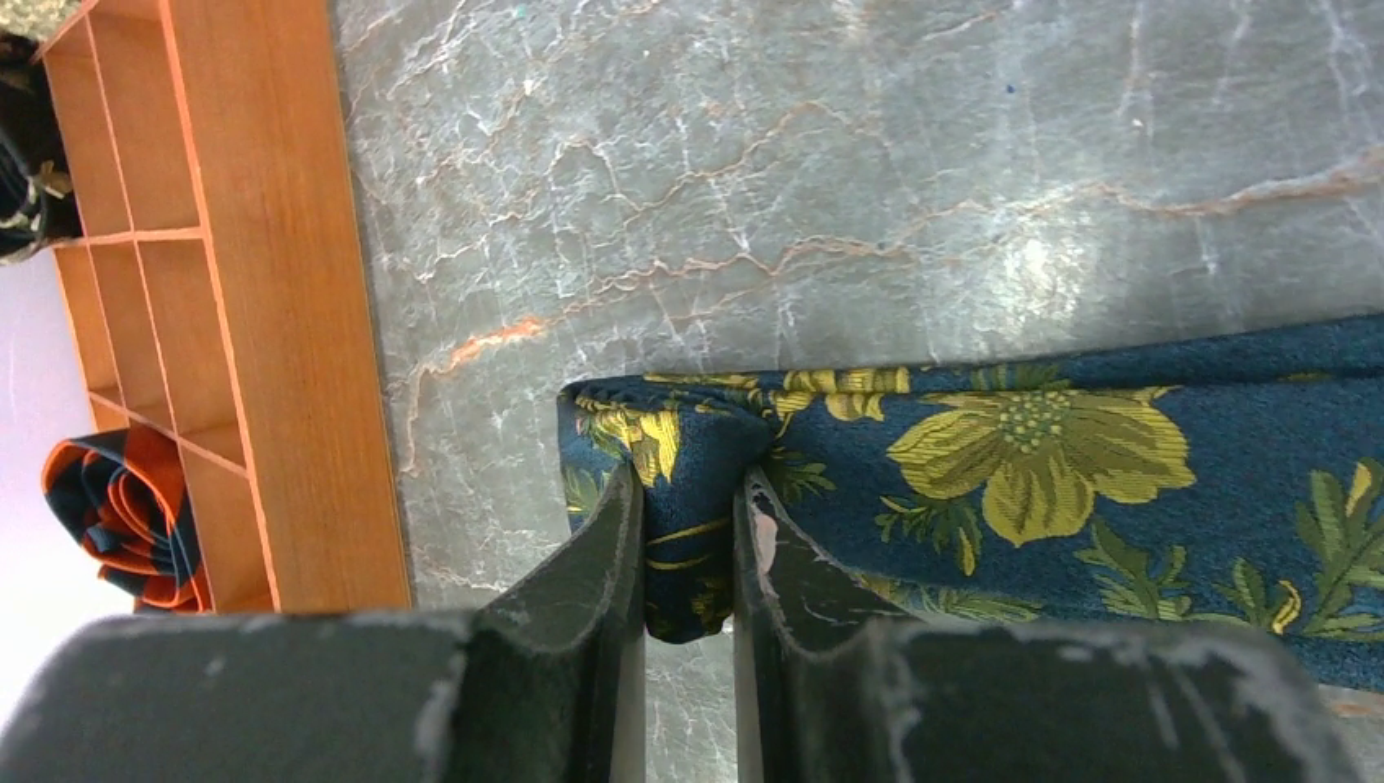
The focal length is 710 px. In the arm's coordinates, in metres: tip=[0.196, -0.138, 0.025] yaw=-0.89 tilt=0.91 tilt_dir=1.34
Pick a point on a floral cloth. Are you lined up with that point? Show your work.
Floral cloth: at (1141, 482)
Where the gripper would land if lowered straight down: (745, 460)
Error right in the picture: about 0.080 m
Error up in the picture: about 0.016 m, ignoring height (the point only appears below the landing spot because of the viewpoint)
Picture right, in the arm's axes = (cos(yaw), sin(yaw)) = (cos(-0.89), sin(-0.89)) = (0.629, -0.777)
Picture up, in the arm's axes = (-sin(yaw), cos(yaw)) = (0.777, 0.629)
Move = error right * picture right + error up * picture up = 0.080 * (0.629, -0.777) + 0.016 * (0.777, 0.629) = (0.063, -0.052) m
Target = tip + move = (0.196, -0.138) + (0.063, -0.052) = (0.259, -0.190) m
Length of the move = sqrt(0.063^2 + (-0.052)^2) = 0.082 m
Lined up (within 0.02 m)? 0.082 >= 0.02, so no
